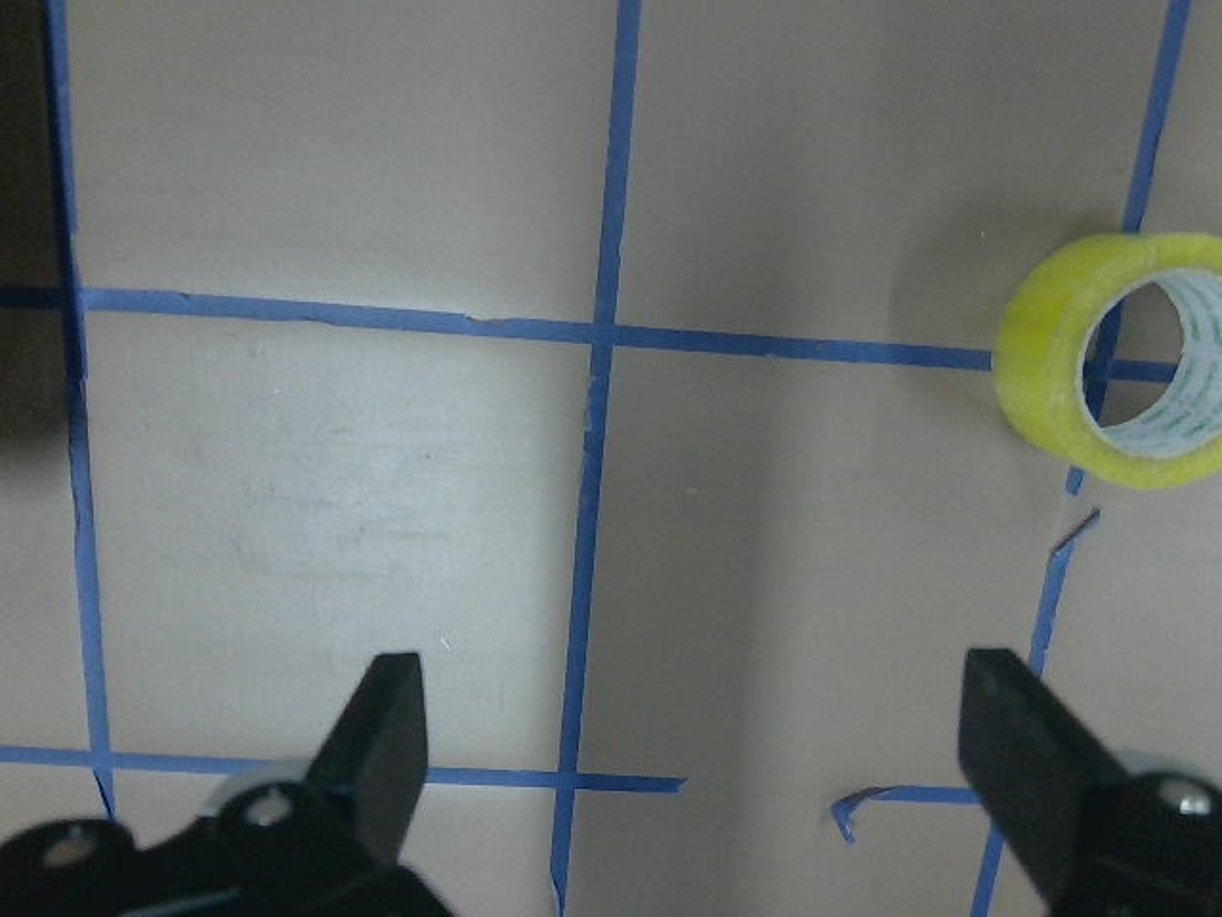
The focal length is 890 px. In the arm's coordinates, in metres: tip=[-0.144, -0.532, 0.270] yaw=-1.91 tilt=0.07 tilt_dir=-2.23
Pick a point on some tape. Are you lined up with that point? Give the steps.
Tape: pixel (1169, 447)
Spot straight below the gripper: (627, 409)
Error right in the picture ≈ 0.239 m
Error up in the picture ≈ -0.015 m
Picture right, in the arm's axes = (cos(yaw), sin(yaw)) = (cos(-1.91), sin(-1.91)) = (-0.333, -0.943)
Picture up, in the arm's axes = (-sin(yaw), cos(yaw)) = (0.943, -0.333)
Move = error right · picture right + error up · picture up = 0.239 · (-0.333, -0.943) + (-0.015) · (0.943, -0.333) = (-0.094, -0.220) m
Goal = tip + move = (-0.144, -0.532) + (-0.094, -0.220) = (-0.238, -0.752) m
Length of the move = √((-0.094)² + (-0.220)²) = 0.239 m
Lined up (within 0.02 m)? 0.239 ≥ 0.02, so no
